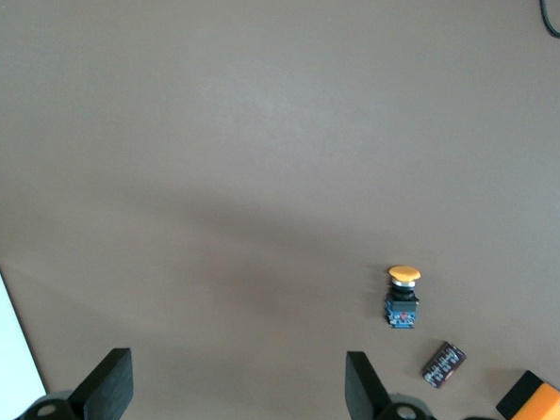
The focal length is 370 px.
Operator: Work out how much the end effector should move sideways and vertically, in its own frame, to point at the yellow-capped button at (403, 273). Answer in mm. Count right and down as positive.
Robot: +195, +38
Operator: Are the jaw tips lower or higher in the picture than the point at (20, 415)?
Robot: higher
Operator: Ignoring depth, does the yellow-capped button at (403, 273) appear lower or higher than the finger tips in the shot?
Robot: higher
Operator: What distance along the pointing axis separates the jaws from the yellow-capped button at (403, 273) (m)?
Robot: 0.314
